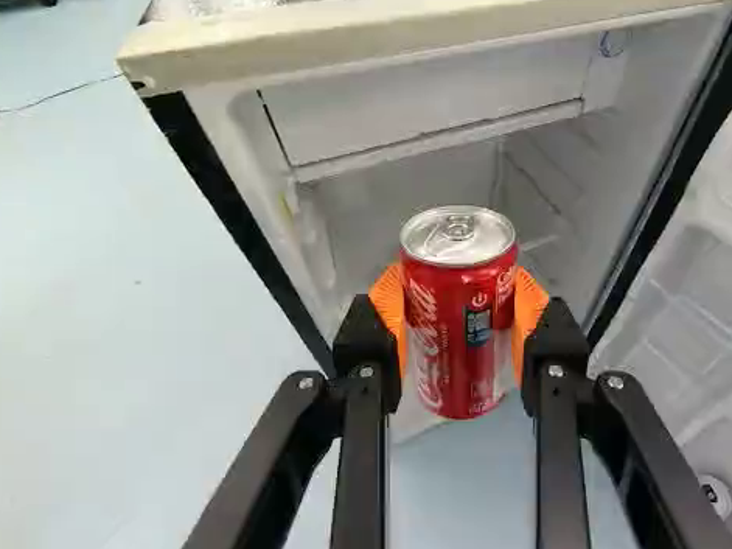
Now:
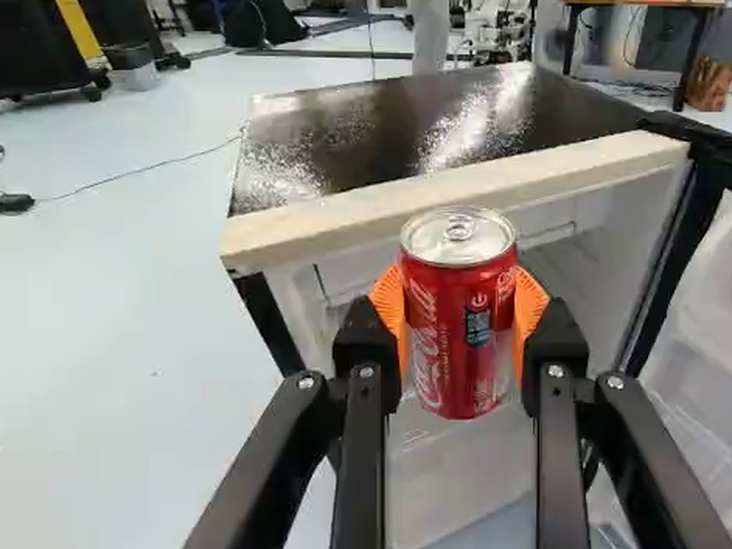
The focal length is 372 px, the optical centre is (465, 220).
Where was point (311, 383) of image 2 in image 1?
on the gripper
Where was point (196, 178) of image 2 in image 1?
hidden
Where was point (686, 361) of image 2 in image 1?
[701, 245]
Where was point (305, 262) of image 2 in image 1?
[248, 86]
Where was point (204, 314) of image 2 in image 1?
[185, 226]
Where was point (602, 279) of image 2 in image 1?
[608, 169]
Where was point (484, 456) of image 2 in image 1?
hidden
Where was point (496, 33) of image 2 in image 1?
out of view
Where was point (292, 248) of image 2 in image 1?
[227, 61]
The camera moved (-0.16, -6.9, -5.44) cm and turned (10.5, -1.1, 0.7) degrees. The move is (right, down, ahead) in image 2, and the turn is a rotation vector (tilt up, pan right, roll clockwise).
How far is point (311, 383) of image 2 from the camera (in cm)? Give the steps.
Same point in image 1: it moves with the camera, so can't triangulate
Estimated depth ≈ 12.2 cm
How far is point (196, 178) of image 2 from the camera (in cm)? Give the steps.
Same point in image 1: hidden, so can't triangulate
Estimated depth ≈ 199.3 cm
